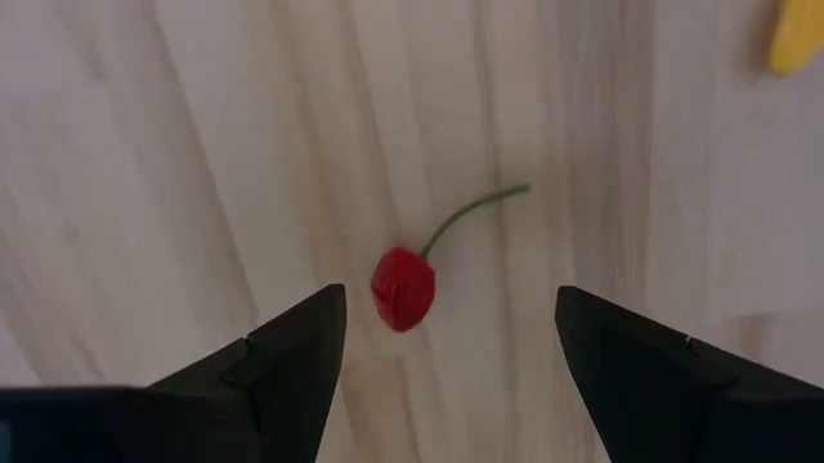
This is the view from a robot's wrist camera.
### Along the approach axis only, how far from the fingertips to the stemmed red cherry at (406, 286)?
About 2 cm.

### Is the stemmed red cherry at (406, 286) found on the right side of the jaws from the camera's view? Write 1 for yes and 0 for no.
0

